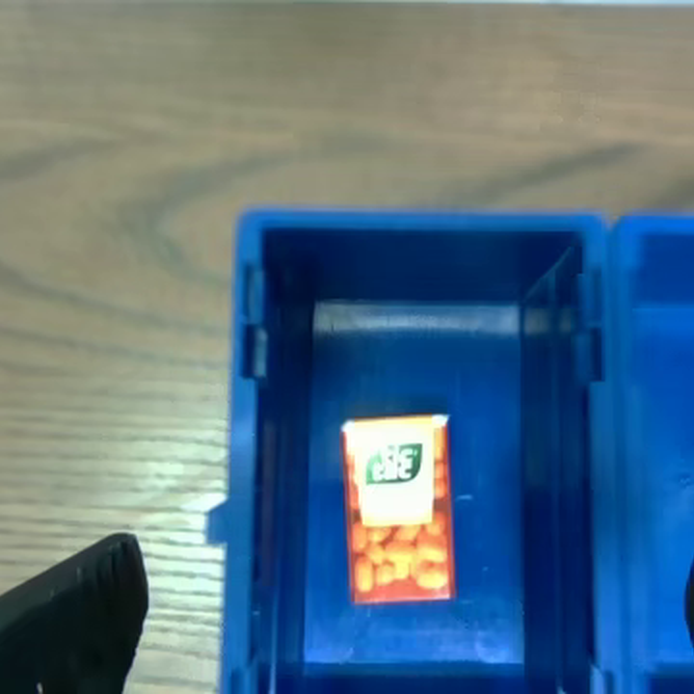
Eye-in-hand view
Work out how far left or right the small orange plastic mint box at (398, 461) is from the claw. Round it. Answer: About 1 cm to the left.
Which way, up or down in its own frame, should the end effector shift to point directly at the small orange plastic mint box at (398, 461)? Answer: It's down.
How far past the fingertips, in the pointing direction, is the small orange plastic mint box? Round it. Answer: 10 cm from the fingertips.
